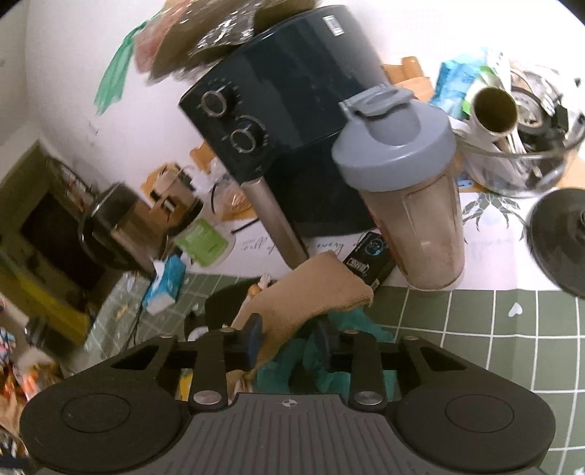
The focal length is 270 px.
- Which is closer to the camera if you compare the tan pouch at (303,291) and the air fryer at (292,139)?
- the tan pouch
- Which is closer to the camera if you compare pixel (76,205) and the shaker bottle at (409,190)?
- the shaker bottle at (409,190)
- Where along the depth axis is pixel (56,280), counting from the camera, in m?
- 3.121 metres
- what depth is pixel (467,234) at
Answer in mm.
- 259 millimetres
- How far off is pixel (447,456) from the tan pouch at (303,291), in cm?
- 13.1 centimetres
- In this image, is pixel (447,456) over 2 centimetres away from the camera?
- yes
